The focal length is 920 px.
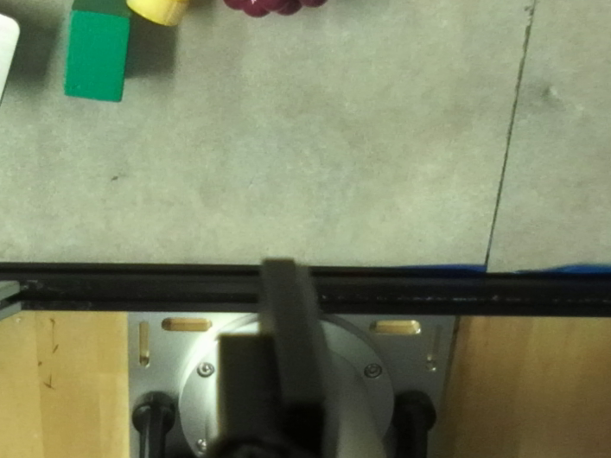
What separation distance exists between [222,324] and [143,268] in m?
0.057

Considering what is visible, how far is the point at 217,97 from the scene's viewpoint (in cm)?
46.7

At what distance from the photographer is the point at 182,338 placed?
0.524m

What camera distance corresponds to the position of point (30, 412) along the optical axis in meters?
0.540

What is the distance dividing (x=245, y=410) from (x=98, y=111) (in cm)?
36.5

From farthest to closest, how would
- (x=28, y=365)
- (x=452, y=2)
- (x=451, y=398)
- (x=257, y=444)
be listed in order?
1. (x=451, y=398)
2. (x=28, y=365)
3. (x=452, y=2)
4. (x=257, y=444)

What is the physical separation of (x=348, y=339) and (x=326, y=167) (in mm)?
104

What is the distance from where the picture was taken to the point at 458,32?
18.41 inches

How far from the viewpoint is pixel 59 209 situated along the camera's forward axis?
0.483m

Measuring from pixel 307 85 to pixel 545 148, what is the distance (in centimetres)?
13.0

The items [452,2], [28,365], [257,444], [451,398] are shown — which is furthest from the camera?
[451,398]

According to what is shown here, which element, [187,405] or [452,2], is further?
[187,405]

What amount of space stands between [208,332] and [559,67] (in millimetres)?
232

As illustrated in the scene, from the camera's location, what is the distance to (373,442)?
0.464 metres

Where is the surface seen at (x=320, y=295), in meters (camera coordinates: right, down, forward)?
(0.007, 0.037, 0.517)

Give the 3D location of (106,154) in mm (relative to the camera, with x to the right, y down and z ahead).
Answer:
(-104, -39, 472)

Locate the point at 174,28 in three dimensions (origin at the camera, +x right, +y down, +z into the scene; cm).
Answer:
(-6.5, -9.7, 44.8)

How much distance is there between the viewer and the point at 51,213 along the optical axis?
484 mm

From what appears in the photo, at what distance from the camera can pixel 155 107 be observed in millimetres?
465

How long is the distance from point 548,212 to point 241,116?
175 millimetres

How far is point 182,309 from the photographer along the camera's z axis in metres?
0.504

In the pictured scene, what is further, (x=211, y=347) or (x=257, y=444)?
(x=211, y=347)

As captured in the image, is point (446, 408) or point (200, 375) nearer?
point (200, 375)
